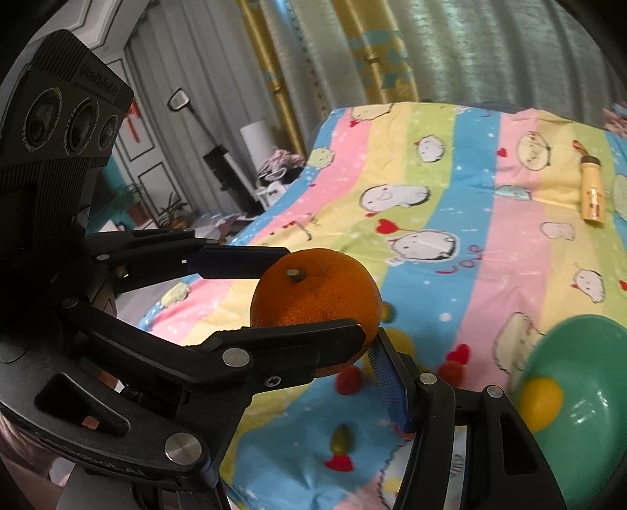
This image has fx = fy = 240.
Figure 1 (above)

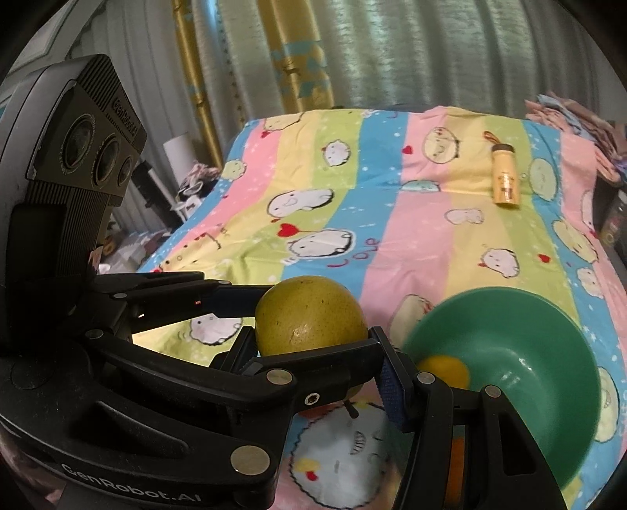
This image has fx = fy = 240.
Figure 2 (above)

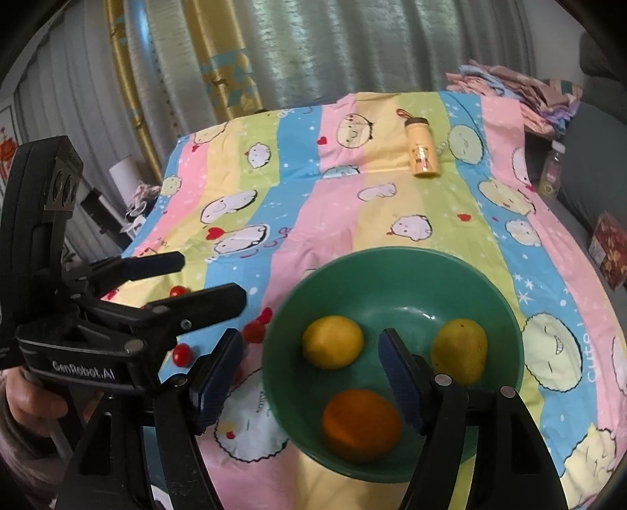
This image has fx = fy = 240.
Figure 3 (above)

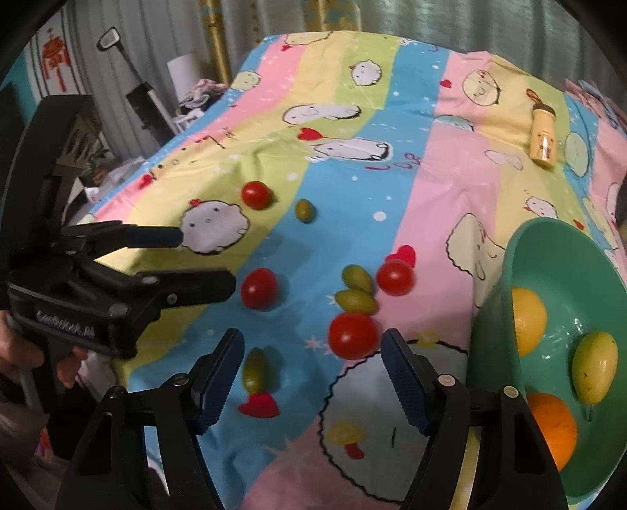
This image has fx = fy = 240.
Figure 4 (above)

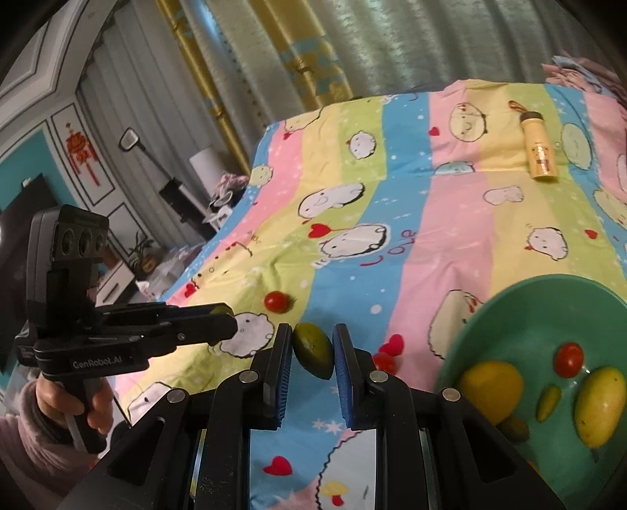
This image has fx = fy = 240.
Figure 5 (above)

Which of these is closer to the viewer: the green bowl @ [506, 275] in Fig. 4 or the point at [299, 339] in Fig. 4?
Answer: the green bowl @ [506, 275] in Fig. 4
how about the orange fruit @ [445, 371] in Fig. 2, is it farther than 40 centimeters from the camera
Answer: no
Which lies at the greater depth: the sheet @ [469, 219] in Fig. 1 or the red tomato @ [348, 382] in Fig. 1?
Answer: the sheet
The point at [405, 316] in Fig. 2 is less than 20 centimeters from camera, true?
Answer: no
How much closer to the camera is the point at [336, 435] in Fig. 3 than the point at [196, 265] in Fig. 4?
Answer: 8.5 centimeters
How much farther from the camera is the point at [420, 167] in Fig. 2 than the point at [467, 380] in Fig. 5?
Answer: 37.2 centimeters
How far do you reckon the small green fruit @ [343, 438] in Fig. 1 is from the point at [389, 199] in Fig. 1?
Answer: roughly 47.6 centimeters
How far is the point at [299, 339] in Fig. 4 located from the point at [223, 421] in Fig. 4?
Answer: roughly 7.8 centimeters
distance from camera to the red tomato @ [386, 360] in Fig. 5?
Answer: roughly 19.5 centimeters
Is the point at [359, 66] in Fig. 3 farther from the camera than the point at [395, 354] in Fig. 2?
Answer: yes
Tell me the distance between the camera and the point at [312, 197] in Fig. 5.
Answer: roughly 58.7 centimeters
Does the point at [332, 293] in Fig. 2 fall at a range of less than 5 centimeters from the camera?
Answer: no
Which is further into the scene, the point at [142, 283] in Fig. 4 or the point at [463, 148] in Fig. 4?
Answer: the point at [463, 148] in Fig. 4
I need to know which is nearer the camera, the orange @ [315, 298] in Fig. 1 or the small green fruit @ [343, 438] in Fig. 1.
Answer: the orange
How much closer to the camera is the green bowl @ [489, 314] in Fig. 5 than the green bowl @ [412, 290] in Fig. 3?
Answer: 10.9 centimeters
